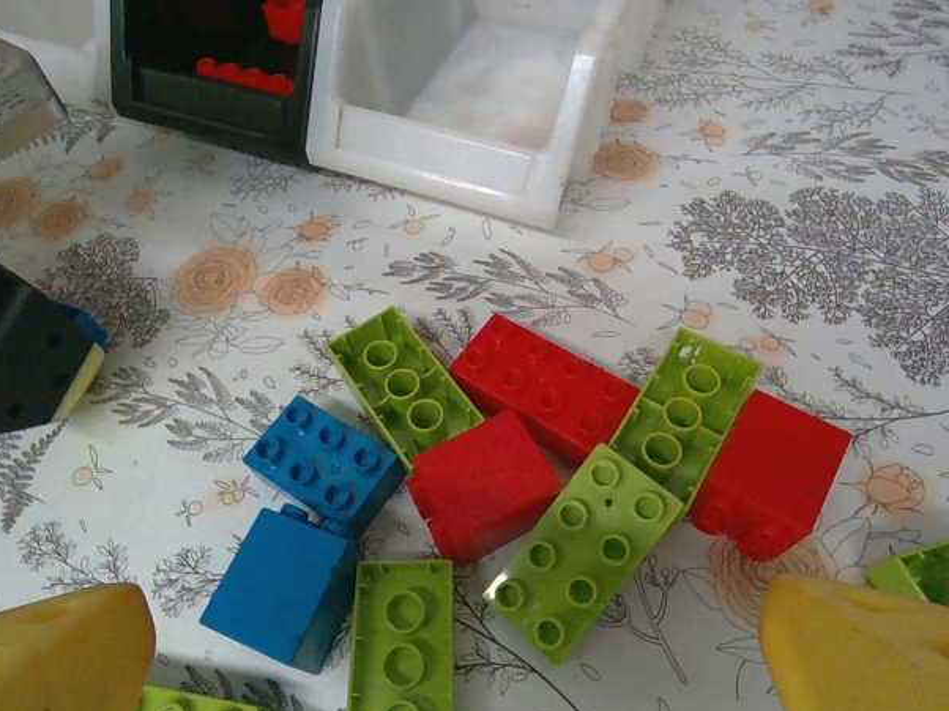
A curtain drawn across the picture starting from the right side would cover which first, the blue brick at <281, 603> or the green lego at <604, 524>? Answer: the green lego
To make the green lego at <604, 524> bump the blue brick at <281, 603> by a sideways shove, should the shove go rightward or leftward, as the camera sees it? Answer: leftward
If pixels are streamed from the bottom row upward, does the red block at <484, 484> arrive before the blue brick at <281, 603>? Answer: no
